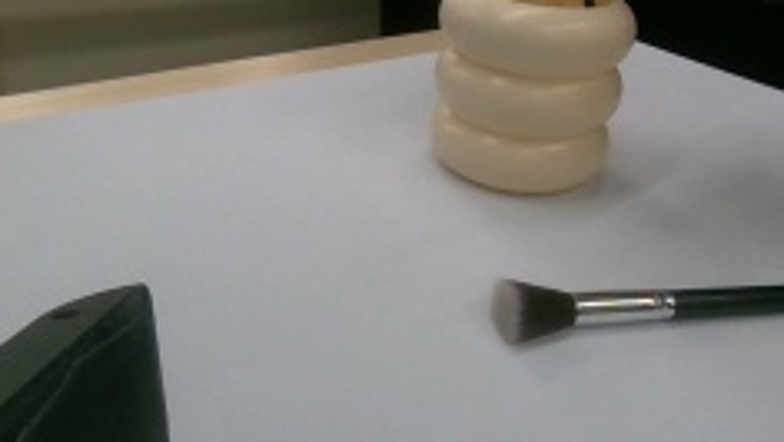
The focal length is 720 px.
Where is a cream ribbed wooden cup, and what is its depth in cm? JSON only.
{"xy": [526, 68], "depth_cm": 34.7}
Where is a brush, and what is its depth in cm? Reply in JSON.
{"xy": [536, 310], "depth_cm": 27.8}
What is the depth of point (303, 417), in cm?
23.8
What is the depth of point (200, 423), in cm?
23.1
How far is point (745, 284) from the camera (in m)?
0.333
